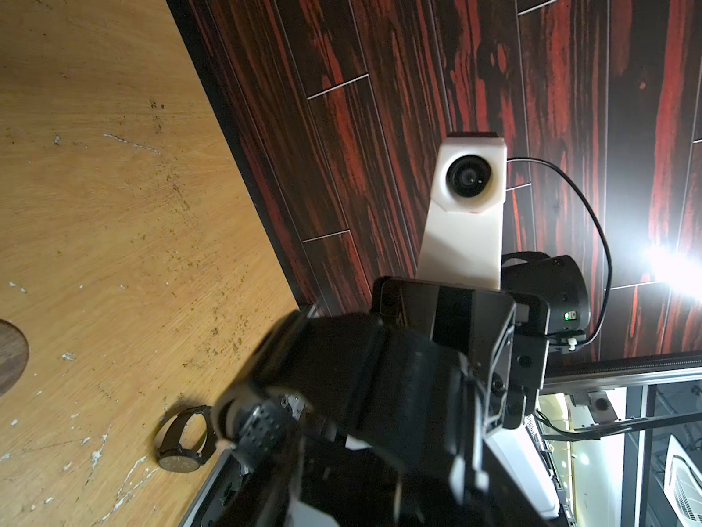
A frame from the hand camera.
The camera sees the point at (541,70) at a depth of 419 mm.
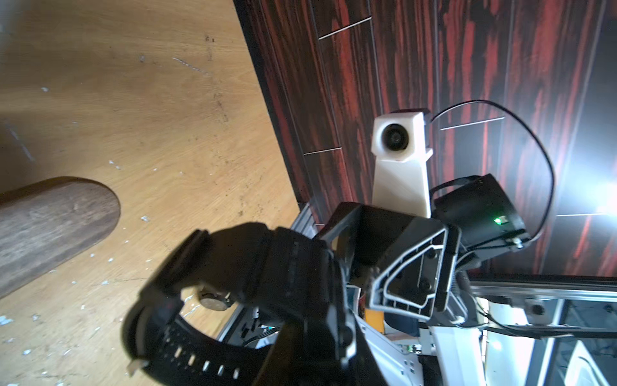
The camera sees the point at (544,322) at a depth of 542 mm.
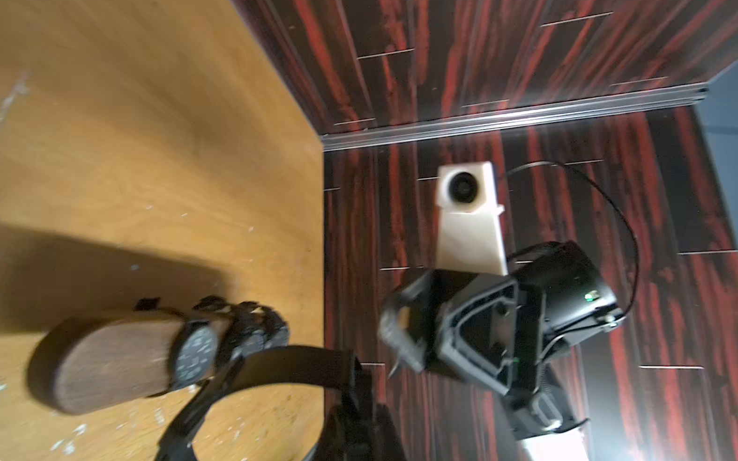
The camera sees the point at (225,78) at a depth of 441 mm.
